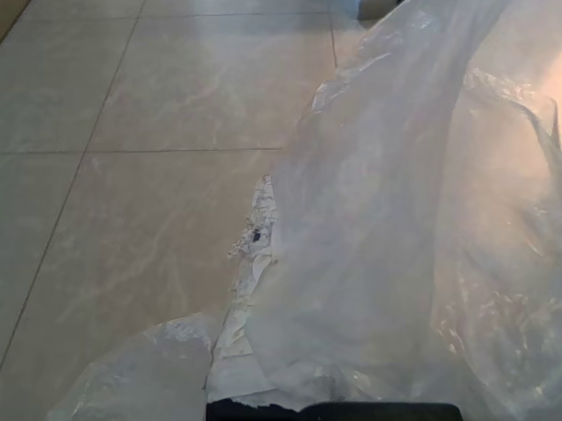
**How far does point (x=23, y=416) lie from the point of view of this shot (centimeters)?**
72.5cm.

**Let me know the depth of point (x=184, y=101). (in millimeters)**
1219mm.

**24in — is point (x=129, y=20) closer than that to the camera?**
No.

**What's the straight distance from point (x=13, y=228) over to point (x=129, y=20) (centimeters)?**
82.9cm.

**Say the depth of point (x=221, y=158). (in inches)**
42.6in.

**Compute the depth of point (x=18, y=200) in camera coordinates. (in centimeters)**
101.1cm.

